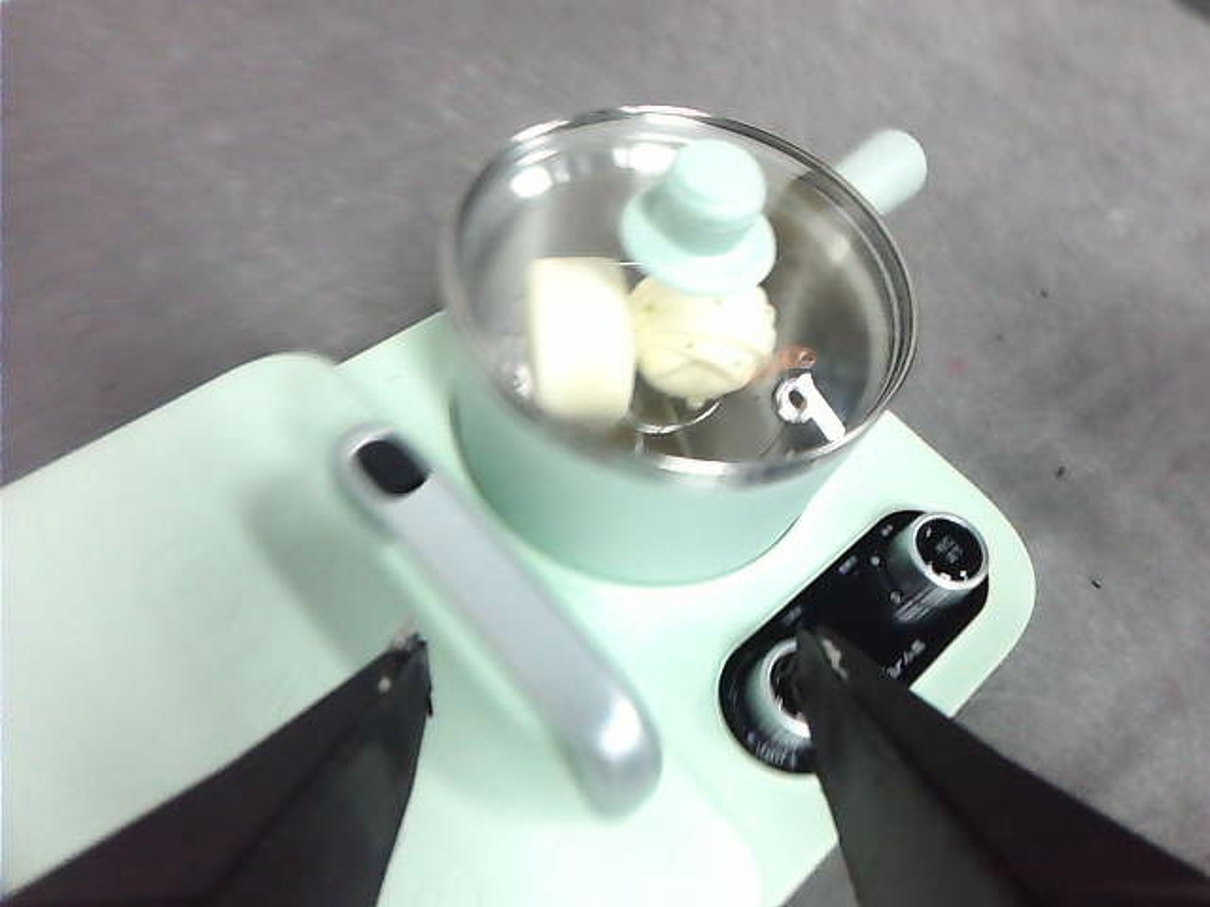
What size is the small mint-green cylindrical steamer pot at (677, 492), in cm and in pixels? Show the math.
True size ≈ 17.2 cm
Edge pixels: (664, 582), (688, 112)
Size in pixels = √((688 − 664)² + (582 − 112)²) = 471 px
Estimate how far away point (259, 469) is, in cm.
28.8
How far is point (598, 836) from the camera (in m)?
0.246
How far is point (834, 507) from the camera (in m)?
0.353
